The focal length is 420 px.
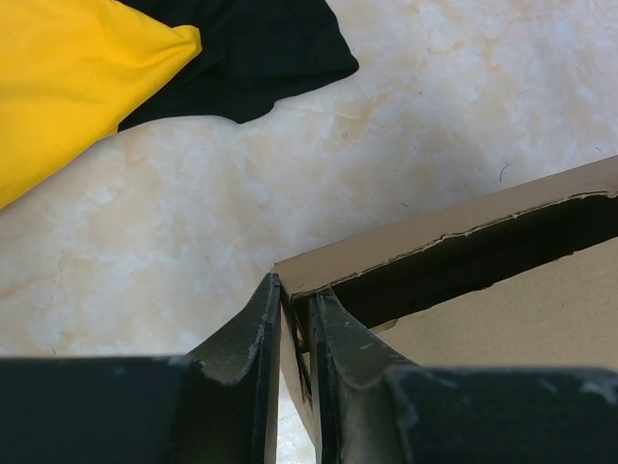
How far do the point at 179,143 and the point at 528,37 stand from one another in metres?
0.36

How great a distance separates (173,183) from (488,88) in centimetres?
31.2

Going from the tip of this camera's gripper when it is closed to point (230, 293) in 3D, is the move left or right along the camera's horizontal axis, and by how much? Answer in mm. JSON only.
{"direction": "left", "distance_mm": 61}

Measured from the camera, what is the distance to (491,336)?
173 millimetres

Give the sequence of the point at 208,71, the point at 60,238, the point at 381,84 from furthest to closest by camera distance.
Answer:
the point at 381,84 > the point at 208,71 > the point at 60,238

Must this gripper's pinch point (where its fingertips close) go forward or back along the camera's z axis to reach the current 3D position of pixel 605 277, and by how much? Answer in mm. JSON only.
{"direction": "forward", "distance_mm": 36}

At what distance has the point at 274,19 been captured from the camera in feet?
1.23

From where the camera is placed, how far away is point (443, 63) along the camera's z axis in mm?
407

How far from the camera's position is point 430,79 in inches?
15.84

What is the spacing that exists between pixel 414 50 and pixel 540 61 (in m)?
0.13

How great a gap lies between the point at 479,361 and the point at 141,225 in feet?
0.90

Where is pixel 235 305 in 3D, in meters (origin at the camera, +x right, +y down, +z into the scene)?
(-0.061, 0.061, 0.344)

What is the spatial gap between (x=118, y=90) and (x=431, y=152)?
10.74 inches

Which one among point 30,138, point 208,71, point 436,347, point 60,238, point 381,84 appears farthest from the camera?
point 381,84

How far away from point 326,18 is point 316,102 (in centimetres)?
7.9

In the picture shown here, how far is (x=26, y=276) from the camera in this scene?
32.2 cm

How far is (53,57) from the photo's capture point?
30.7 centimetres

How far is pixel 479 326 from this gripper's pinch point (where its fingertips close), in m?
0.08

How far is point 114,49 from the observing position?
32.0cm

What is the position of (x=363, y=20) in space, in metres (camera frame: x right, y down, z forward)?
(0.052, -0.203, 0.401)

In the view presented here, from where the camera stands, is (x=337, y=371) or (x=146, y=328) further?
(x=146, y=328)

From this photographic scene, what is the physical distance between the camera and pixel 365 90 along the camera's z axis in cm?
39.1

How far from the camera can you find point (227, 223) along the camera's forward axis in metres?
0.35

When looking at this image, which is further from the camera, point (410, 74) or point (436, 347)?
point (410, 74)

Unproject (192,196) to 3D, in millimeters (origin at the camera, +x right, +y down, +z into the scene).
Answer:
(-99, -30, 352)

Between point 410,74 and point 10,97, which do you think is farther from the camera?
point 410,74

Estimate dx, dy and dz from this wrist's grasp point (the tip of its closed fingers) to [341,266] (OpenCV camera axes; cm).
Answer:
(1.7, -0.6, 1.1)
